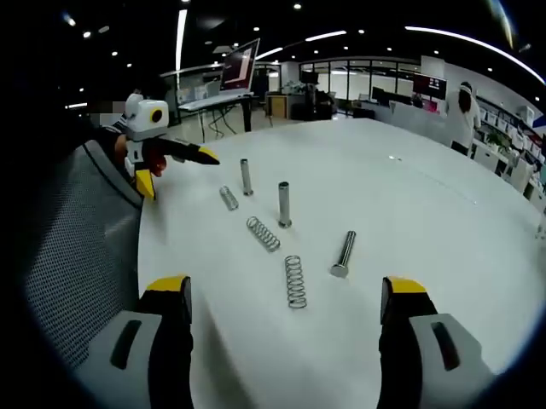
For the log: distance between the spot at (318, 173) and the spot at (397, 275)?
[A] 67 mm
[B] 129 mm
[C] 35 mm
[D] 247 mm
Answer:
[D] 247 mm
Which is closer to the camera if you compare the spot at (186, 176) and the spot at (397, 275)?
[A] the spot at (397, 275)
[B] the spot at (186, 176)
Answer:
[A] the spot at (397, 275)
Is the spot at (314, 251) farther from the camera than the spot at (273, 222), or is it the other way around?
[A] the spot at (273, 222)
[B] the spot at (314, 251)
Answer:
[A] the spot at (273, 222)
